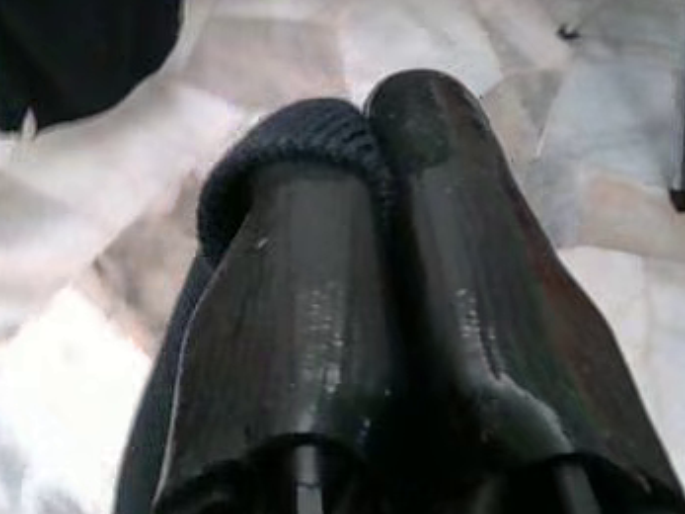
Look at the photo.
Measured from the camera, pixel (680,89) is 111.0 centimeters away.
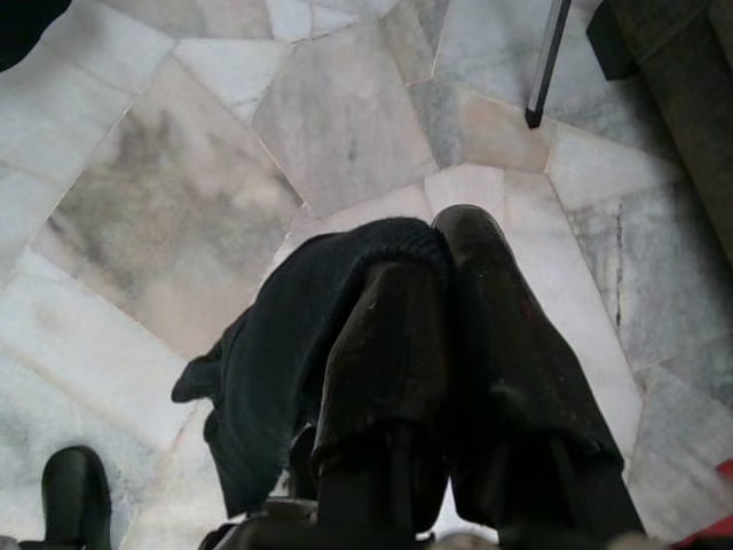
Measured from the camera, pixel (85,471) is 56.3 centimeters away.
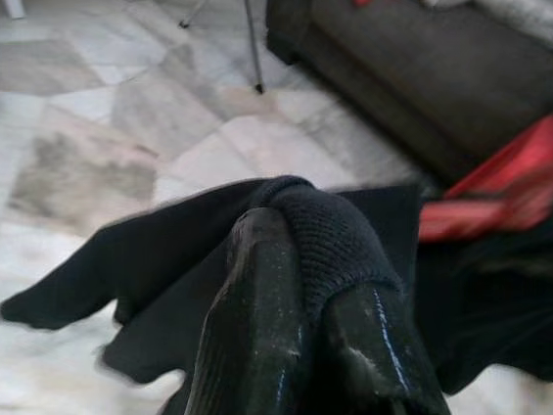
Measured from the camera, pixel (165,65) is 126.0 centimeters away.
